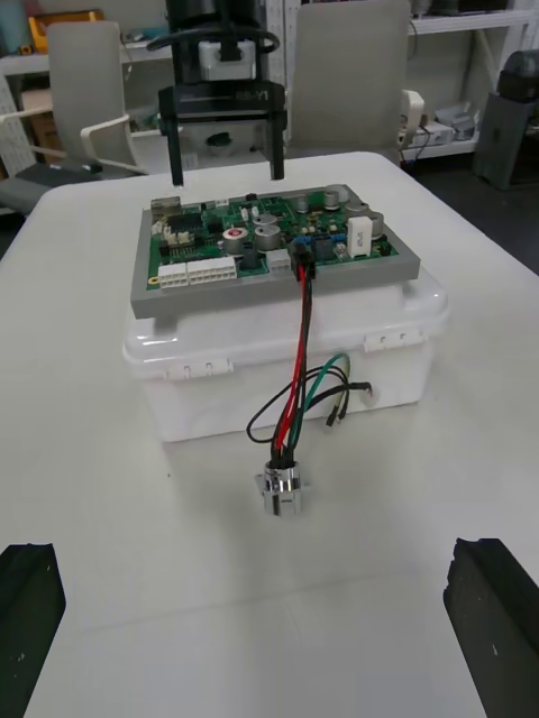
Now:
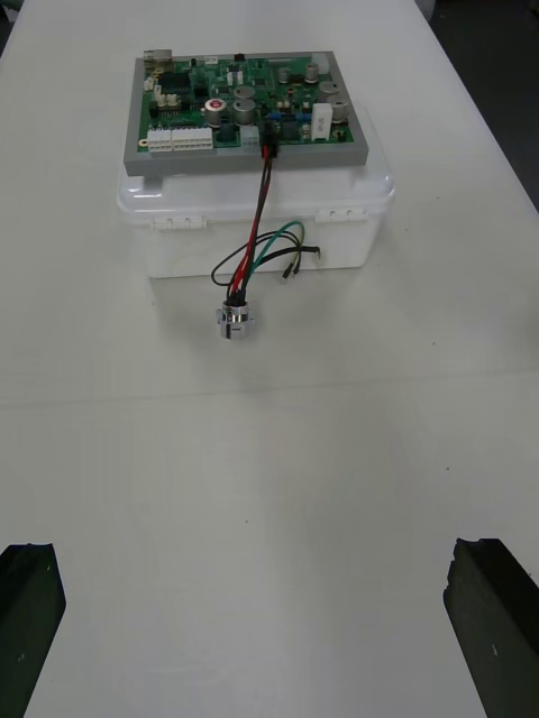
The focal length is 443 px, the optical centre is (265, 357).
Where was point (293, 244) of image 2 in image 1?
[341, 381]
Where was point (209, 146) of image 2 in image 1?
[232, 275]
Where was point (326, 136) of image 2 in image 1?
[366, 251]
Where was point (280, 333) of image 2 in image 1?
[337, 497]
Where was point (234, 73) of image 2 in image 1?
[248, 209]
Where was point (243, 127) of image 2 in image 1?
[269, 252]
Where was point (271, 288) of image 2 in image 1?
[314, 440]
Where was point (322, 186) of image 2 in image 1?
[370, 308]
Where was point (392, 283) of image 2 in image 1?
[460, 416]
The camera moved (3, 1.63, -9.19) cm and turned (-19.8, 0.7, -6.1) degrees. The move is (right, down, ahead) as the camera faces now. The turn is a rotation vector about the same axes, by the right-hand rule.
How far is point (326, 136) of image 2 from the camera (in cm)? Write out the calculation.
In image 1: (366, 251)
Lens distortion: small
Corrected for the turn = (366, 251) rotated by (19.8, -0.7, 6.1) degrees = (397, 81)
Parallax in x = 397 - 326 = 71 px
Pixels from centre = 397 - 265 = 132 px
Depth = (focal length · move right - pixels from centre · move ahead) / parallax = (443 · 3 - 132 · (-9.19)) / 71 = (1329 - (-1213.08)) / 71 = 2542.08 / 71 = 35.8 cm
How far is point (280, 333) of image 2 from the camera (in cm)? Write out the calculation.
In image 1: (337, 497)
Lens distortion: small
Corrected for the turn = (337, 497) rotated by (19.8, -0.7, 6.1) degrees = (322, 346)
Parallax in x = 322 - 280 = 42 px
Pixels from centre = 322 - 265 = 57 px
Depth = (focal length · move right - pixels from centre · move ahead) / parallax = (443 · 3 - 57 · (-9.19)) / 42 = (1329 - (-523.83)) / 42 = 1852.83 / 42 = 44.1 cm
